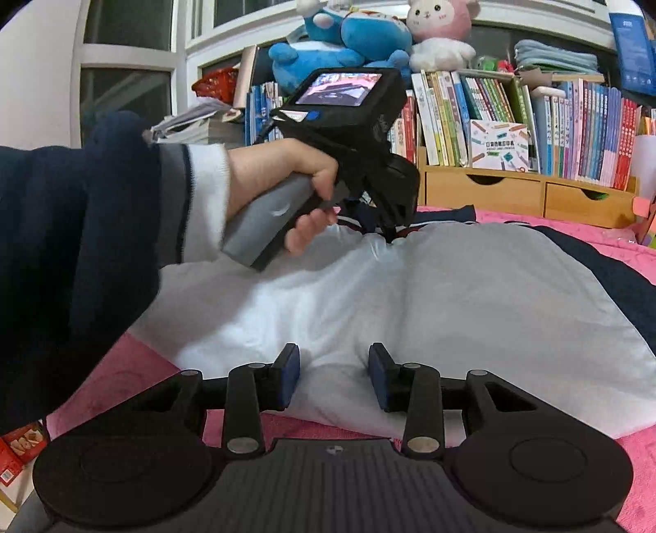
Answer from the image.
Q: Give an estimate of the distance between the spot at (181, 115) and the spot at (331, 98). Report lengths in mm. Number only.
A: 564
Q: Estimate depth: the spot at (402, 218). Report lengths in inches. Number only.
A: 11
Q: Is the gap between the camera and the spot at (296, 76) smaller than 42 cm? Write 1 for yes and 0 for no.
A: 0
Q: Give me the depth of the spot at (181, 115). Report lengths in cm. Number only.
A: 56
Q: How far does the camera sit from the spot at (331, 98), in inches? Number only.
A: 7
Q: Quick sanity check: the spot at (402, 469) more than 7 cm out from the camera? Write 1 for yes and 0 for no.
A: 0
